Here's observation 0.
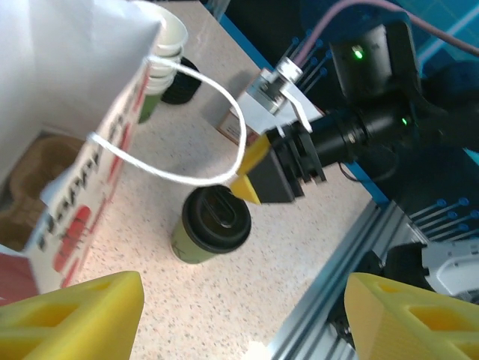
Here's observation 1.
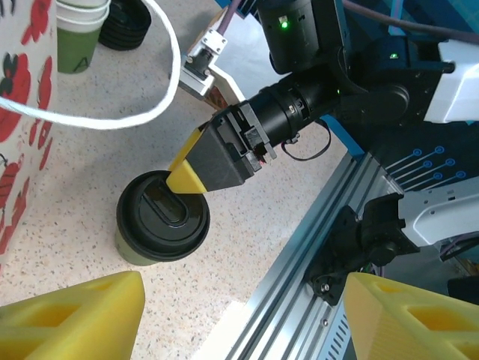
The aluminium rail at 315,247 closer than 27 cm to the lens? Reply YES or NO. NO
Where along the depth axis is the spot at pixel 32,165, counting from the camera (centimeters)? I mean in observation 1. roughly 27.2 cm
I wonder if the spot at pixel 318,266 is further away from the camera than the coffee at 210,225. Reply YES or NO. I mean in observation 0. YES
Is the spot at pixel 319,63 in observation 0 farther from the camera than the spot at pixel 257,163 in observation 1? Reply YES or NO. YES
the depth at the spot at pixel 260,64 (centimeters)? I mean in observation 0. roughly 81.2 cm
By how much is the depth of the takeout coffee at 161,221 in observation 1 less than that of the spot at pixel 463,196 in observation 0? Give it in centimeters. 38.6 cm
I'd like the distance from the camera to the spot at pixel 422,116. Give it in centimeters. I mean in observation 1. roughly 25.7 cm
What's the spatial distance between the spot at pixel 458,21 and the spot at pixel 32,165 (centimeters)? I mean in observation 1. roughly 65.4 cm
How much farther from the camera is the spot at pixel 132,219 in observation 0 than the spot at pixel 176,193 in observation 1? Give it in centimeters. 13.7 cm
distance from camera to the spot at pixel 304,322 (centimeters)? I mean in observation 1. roughly 42.7 cm
